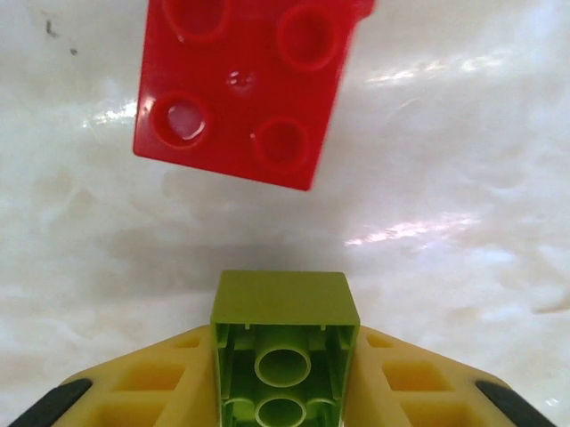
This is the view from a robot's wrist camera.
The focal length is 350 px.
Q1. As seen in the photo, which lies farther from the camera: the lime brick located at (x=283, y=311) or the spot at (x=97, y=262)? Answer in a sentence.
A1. Depth comparison of the lime brick located at (x=283, y=311) and the spot at (x=97, y=262): the farther is the spot at (x=97, y=262).

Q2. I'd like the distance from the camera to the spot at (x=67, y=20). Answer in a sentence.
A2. The spot at (x=67, y=20) lies at roughly 8.3 cm from the camera.

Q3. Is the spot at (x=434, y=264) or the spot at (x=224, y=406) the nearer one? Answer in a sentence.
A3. From the camera's viewpoint, the closer of the spot at (x=434, y=264) and the spot at (x=224, y=406) is the spot at (x=224, y=406).

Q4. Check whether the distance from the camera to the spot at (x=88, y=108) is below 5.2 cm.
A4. no

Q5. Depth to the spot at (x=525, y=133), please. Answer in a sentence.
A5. The spot at (x=525, y=133) appears at a camera distance of 10.3 cm.

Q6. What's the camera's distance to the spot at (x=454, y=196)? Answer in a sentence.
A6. Along the camera's viewing axis, the spot at (x=454, y=196) is 10.8 cm out.

